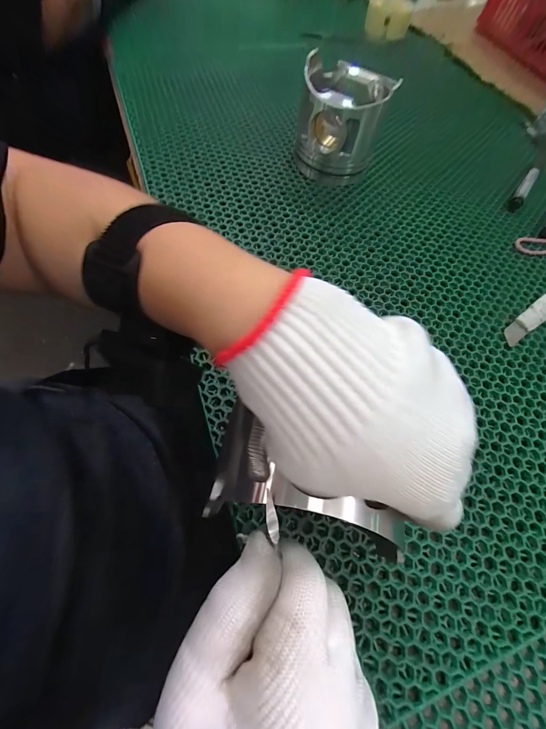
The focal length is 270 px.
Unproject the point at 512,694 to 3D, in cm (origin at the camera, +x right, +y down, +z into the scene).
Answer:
(16.1, 22.2, 18.5)

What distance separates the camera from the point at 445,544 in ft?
0.71

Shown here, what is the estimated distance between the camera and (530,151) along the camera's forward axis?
0.45 metres

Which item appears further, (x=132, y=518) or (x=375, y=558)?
(x=132, y=518)

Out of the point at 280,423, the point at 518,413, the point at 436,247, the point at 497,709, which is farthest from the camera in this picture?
the point at 436,247

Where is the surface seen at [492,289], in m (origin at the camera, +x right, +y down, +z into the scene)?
(0.263, -0.090, 0.328)

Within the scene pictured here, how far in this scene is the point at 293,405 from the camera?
95 millimetres

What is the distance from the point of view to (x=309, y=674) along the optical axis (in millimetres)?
92

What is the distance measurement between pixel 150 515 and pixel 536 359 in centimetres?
45.4

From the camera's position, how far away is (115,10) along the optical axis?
0.50 meters

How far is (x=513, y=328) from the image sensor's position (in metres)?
0.30

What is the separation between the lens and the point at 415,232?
0.36 metres

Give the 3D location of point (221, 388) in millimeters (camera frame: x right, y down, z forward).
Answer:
(-49, 22, 260)

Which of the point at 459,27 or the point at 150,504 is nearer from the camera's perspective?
the point at 150,504

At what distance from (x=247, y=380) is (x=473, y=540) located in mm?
246

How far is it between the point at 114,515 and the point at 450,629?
0.979ft

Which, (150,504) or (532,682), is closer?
(532,682)

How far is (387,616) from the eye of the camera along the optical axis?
19.5cm

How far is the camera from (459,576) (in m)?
0.21

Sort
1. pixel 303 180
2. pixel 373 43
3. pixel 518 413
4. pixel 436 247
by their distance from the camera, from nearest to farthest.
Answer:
pixel 518 413
pixel 436 247
pixel 303 180
pixel 373 43

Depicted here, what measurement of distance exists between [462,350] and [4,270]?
0.39m

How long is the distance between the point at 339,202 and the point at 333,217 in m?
0.03

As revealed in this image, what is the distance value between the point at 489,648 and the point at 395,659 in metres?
0.07
